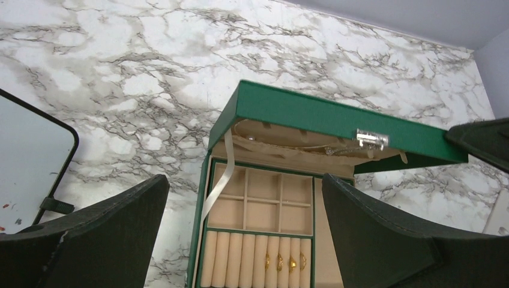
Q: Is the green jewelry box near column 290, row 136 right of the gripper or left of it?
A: Right.
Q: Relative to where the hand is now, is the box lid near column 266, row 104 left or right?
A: Right.
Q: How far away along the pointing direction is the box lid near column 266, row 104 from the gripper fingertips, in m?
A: 0.073 m.
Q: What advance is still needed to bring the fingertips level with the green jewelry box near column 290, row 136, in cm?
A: 10.6 cm.
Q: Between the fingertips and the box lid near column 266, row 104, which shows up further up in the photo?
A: The box lid near column 266, row 104.
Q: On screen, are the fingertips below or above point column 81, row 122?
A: Below.
